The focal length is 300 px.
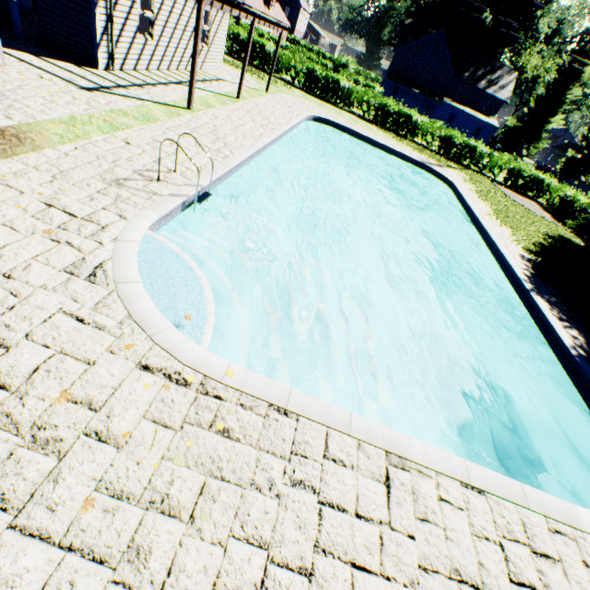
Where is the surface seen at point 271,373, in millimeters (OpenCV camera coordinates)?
(-384, 1287, 4816)

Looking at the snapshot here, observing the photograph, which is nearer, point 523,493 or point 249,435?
point 249,435

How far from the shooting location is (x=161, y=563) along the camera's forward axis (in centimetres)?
229

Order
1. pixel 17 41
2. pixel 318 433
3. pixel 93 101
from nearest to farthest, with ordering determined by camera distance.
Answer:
pixel 318 433 → pixel 93 101 → pixel 17 41

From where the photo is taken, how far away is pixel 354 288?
10.2m

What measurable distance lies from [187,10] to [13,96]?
33.8 ft

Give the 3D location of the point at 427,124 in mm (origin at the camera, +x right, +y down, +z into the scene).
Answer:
(10917, -14036, 24344)

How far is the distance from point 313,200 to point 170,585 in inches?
597

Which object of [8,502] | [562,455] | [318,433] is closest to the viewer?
[8,502]

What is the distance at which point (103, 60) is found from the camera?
1006cm

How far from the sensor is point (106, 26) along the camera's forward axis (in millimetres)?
9641

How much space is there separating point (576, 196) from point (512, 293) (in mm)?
20538

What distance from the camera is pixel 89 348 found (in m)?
3.28

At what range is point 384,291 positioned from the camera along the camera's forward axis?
10.8m

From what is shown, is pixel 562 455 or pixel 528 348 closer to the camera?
pixel 562 455

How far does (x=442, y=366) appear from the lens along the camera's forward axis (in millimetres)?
8617

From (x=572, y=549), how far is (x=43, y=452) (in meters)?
5.87

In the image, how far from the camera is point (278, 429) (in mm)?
3371

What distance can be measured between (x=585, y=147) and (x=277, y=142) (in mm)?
69378

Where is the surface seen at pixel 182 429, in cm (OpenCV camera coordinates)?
(-116, 137, 302)

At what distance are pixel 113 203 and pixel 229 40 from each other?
27.2m

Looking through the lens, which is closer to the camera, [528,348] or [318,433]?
[318,433]

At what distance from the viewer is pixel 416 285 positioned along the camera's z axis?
12172 mm
